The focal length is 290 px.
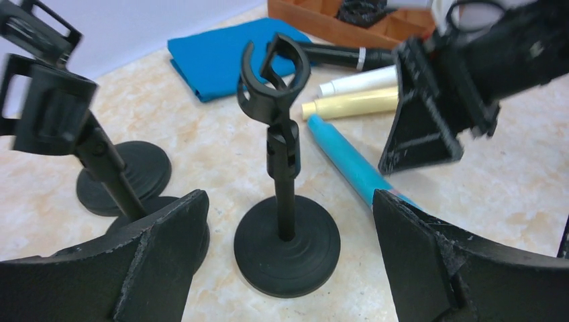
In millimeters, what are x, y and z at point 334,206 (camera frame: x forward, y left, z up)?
(343, -54, -54)

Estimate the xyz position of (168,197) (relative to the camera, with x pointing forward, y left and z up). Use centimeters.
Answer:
(33.8, 14.2, -4.3)

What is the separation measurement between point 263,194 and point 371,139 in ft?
0.58

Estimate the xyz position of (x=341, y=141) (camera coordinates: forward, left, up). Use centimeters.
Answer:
(37.2, -6.7, 2.4)

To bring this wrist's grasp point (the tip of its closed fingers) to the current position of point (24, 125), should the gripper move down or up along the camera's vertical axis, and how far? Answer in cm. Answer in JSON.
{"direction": "up", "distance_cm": 3.8}

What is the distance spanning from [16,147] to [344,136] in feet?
1.15

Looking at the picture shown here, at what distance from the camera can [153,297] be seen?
3.58 inches

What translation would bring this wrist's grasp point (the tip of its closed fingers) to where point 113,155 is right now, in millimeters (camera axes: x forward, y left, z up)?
(58, 127, 23)

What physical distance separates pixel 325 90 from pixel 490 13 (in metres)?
0.25

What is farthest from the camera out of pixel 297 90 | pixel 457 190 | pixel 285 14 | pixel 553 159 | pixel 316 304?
pixel 285 14

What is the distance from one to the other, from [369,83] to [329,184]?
19.6cm

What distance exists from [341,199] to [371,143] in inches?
4.24

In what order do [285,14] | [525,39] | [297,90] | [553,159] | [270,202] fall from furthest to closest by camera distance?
[285,14] → [553,159] → [270,202] → [525,39] → [297,90]

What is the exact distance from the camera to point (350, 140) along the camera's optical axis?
1.357 feet

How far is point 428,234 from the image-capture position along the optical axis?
94 millimetres

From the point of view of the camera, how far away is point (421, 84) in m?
0.22

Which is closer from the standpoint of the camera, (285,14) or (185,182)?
(185,182)

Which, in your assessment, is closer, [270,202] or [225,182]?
[270,202]

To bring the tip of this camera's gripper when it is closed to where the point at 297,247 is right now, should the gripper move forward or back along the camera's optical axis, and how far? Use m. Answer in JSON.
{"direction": "forward", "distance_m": 0.142}

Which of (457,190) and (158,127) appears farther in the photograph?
(158,127)

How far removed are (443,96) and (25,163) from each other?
0.51 metres

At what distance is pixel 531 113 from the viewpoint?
0.45 meters

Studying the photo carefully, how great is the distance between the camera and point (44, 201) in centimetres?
35.3

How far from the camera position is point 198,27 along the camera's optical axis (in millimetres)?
673

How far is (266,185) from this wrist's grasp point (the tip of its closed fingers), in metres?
0.22

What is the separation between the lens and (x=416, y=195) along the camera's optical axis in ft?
1.15

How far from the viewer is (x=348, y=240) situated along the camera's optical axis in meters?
0.32
